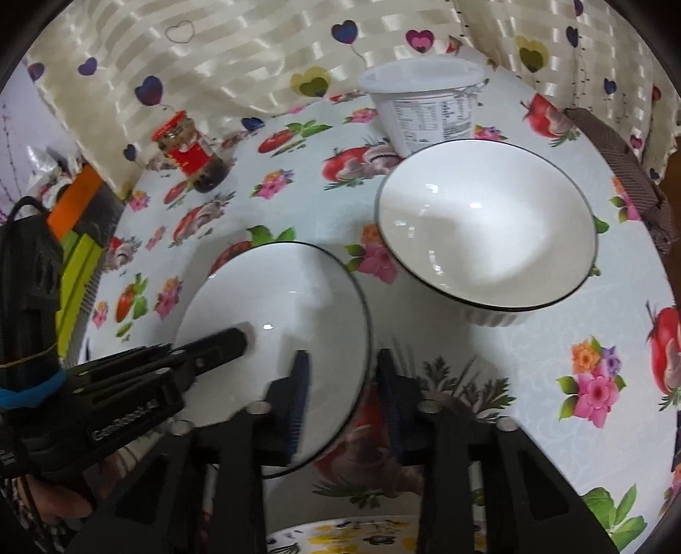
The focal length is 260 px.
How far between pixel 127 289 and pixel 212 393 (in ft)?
1.072

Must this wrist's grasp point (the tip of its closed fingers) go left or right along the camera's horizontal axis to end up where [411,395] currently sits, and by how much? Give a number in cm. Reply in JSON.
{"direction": "right", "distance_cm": 2.4}

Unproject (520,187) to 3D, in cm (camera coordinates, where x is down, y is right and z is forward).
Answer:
(-6.4, 11.4, 12.8)

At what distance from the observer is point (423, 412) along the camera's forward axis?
0.241 ft

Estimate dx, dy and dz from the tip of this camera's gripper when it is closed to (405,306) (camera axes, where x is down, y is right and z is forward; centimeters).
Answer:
(-2.6, 4.1, 3.4)

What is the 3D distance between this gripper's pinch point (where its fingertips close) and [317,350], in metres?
0.023

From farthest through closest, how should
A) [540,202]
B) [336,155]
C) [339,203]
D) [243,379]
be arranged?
[336,155] > [339,203] > [243,379] > [540,202]

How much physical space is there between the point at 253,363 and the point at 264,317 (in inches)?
1.27

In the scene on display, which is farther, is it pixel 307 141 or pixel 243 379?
pixel 307 141

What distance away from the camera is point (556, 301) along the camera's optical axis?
0.073m

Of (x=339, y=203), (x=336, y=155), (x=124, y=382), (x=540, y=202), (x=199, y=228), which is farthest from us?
(x=199, y=228)

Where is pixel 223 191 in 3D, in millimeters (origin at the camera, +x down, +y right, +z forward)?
(-141, -168, 333)

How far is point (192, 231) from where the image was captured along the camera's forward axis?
0.310 meters

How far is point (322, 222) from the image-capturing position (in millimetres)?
225

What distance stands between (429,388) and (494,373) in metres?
0.039

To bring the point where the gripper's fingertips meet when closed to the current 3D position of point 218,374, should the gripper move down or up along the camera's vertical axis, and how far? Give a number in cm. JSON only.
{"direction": "down", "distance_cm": 2.0}

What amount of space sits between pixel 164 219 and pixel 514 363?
0.525 m

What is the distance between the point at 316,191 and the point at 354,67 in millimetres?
293

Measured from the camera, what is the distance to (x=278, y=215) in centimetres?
25.3

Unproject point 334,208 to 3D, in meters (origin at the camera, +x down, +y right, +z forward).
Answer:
(-0.074, -0.005, 0.230)

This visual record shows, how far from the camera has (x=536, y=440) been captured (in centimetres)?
9.5

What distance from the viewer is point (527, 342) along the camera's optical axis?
0.405 ft

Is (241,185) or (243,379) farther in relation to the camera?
(241,185)

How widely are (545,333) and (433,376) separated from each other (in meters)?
0.075

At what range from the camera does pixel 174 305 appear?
249 mm

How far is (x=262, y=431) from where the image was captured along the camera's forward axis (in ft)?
0.224

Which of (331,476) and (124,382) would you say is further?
(331,476)
